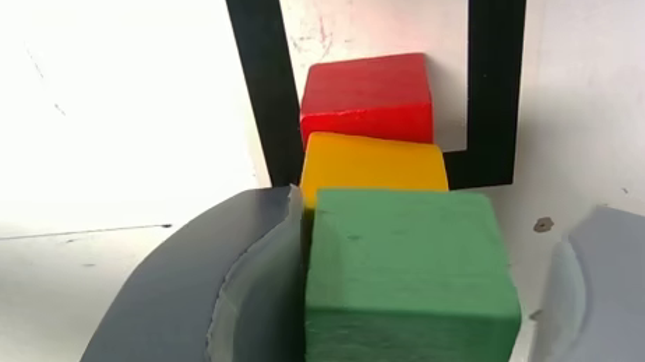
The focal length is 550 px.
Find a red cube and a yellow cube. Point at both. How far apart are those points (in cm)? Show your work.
Red cube: pixel (376, 98), depth ≈ 16.6 cm
Yellow cube: pixel (342, 161), depth ≈ 15.9 cm
Gap in the image plane ≈ 2.3 cm
Depth gap = 16.6 - 15.9 = 0.7 cm
Straight-line distance = √(gap in the image plane² + depth gap²) = √(2.3² + 0.7²) = 2.4 cm
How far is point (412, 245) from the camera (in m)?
0.112
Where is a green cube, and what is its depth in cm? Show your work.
Location: (413, 308)
Edges: (306, 299), (517, 299)
Span in the image = 517 - 306 = 211 px
Actual span ≈ 3.9 cm
Distance from the camera = focal length · actual span / span in the image = 550 · 3.9 / 211 = 10.2 cm
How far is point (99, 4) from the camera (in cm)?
18.7
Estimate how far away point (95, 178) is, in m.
0.235
